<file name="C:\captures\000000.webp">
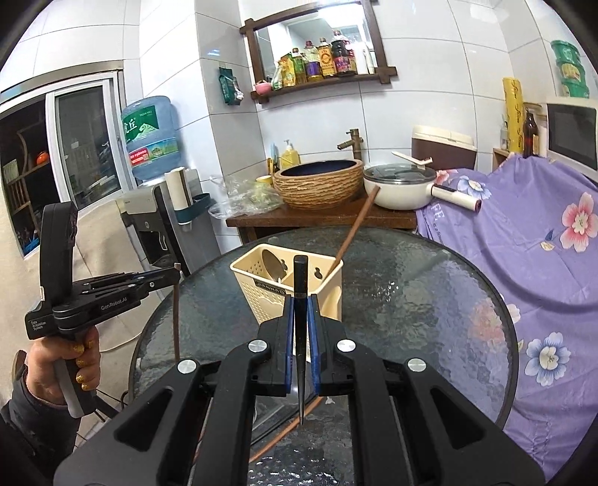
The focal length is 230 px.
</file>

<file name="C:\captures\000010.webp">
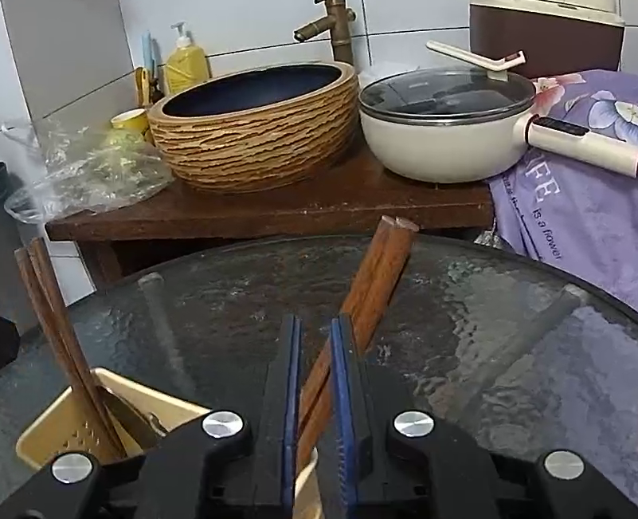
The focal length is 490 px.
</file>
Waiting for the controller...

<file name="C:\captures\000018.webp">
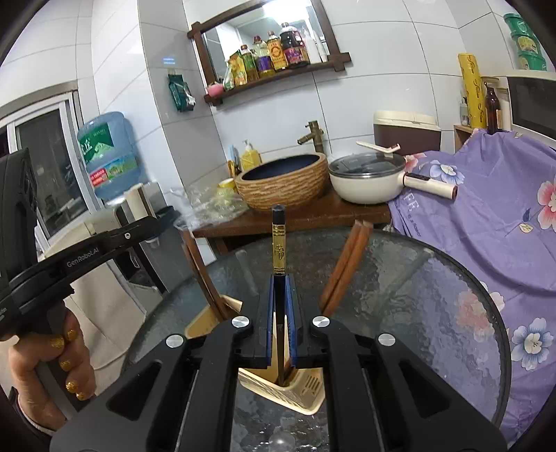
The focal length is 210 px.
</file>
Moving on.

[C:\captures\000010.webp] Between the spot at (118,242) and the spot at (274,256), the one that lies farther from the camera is the spot at (118,242).
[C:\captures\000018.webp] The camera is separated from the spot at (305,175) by seventy-two centimetres.
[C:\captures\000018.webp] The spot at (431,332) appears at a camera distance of twenty-five centimetres.
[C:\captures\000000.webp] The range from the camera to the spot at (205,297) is fifty-two centimetres.
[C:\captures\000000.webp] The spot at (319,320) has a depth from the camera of ten centimetres.
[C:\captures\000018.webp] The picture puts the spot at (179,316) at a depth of forty-five centimetres.
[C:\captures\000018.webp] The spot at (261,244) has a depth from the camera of sixty-five centimetres.
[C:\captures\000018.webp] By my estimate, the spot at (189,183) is ninety centimetres from the camera.
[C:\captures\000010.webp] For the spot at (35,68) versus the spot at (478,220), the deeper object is the spot at (35,68).
